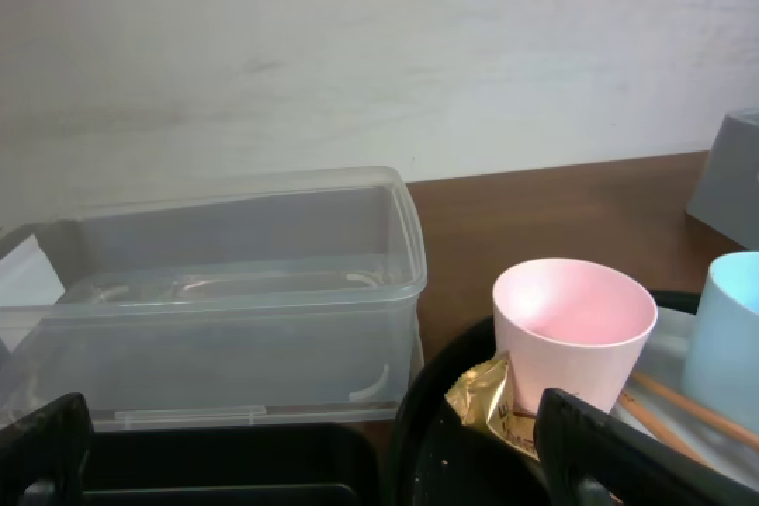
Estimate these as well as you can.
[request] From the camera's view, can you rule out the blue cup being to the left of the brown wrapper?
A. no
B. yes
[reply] B
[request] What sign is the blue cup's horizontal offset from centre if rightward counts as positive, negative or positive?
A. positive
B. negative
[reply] A
